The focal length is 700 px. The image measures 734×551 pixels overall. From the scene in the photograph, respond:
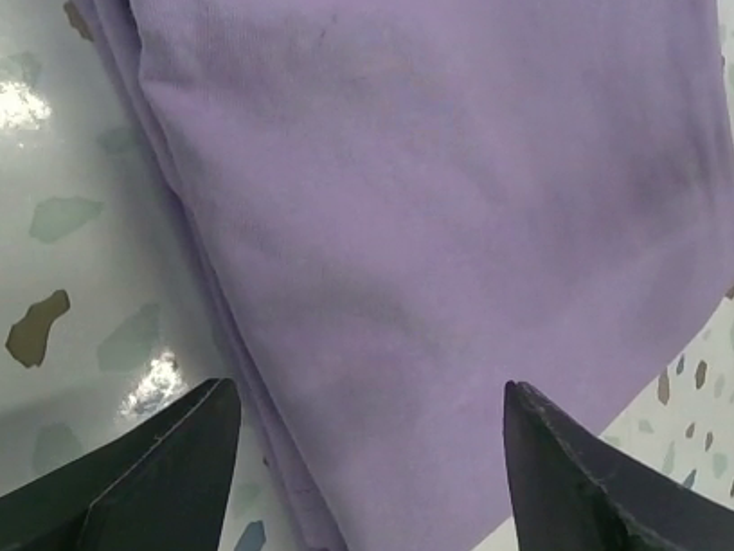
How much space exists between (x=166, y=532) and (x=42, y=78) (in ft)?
0.380

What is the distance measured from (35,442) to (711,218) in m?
0.278

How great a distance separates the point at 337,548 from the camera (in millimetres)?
198

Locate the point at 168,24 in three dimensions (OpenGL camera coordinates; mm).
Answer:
(-39, 50, -141)

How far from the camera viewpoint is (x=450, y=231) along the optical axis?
208 millimetres

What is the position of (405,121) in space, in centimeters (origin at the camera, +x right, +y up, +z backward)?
(1.1, 4.2, -19.3)

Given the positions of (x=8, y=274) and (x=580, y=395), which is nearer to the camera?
(x=8, y=274)

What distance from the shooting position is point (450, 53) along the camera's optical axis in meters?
0.203

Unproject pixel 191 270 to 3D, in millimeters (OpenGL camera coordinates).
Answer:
(-47, 1, -193)

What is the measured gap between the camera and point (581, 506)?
3.36 inches

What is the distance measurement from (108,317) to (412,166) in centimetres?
9.0

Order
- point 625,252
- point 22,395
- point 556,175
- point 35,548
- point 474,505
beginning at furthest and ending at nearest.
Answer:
1. point 625,252
2. point 556,175
3. point 474,505
4. point 22,395
5. point 35,548

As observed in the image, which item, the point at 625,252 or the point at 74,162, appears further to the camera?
the point at 625,252

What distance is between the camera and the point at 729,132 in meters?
0.310

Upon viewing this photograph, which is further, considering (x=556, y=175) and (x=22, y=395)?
(x=556, y=175)

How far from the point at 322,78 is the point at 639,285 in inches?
6.63

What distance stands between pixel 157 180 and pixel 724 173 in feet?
0.821

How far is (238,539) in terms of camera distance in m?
0.207

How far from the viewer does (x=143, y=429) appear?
114mm

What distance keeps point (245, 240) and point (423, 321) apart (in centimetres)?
6.0

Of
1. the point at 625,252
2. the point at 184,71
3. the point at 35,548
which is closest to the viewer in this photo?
the point at 35,548

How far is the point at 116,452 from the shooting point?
102 mm

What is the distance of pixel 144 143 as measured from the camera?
0.601ft
